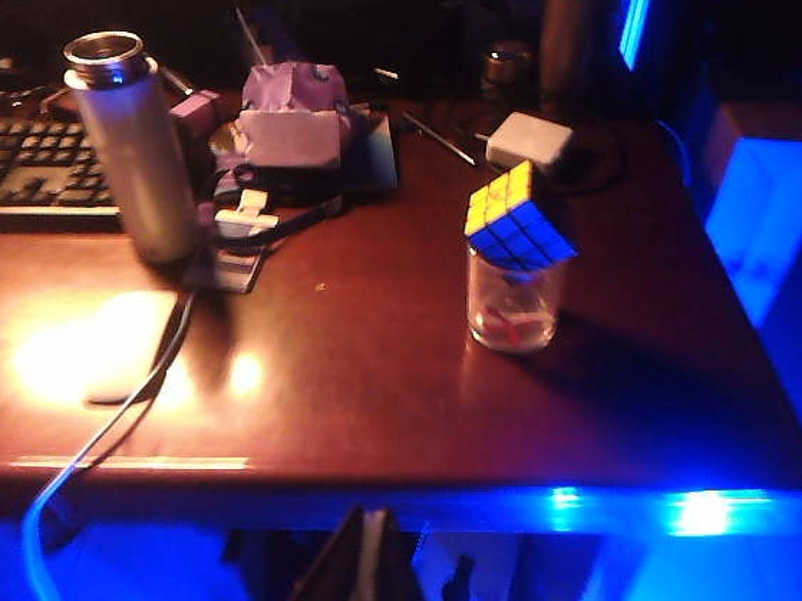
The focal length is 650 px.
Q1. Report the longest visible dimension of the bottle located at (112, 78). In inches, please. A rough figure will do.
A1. In the real world, the longest dimension of the bottle located at (112, 78) is about 8 in.

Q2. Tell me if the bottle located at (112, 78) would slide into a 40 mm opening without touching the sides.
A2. no

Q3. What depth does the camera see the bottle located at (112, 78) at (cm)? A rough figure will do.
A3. The bottle located at (112, 78) is at a depth of 50 cm.

